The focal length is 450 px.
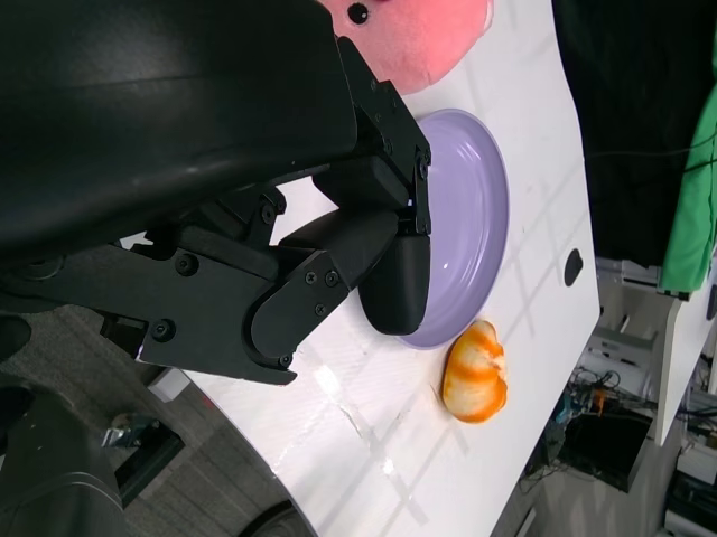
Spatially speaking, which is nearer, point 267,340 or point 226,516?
point 267,340

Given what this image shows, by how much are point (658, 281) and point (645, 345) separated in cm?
39.7

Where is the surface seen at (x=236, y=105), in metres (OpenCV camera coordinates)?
(-0.020, -0.026, 0.070)

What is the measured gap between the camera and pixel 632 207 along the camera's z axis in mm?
944

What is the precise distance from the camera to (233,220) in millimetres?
100

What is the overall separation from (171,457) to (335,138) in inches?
39.32

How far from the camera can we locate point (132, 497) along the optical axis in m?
0.845

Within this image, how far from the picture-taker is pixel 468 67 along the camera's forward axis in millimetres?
403

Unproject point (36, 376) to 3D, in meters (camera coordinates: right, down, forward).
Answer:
(-0.587, 0.194, 0.786)

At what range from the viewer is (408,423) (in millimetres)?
443

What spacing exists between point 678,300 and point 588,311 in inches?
17.34

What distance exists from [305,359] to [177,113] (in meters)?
0.279

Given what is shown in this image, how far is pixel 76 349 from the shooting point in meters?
0.824

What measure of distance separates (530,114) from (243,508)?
3.877 ft

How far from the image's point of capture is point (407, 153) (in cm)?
13.9

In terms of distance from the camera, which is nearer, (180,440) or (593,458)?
(180,440)

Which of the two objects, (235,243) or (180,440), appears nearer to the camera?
(235,243)

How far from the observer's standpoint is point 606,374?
8.968 ft

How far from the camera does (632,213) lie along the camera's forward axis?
95.2 centimetres

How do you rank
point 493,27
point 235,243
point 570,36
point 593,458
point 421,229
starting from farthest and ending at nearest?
point 593,458 → point 570,36 → point 493,27 → point 421,229 → point 235,243

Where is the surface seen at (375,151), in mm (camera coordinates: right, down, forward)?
(3, -33, 126)

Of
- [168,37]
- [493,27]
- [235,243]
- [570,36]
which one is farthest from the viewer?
[570,36]

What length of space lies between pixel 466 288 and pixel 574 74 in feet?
2.320
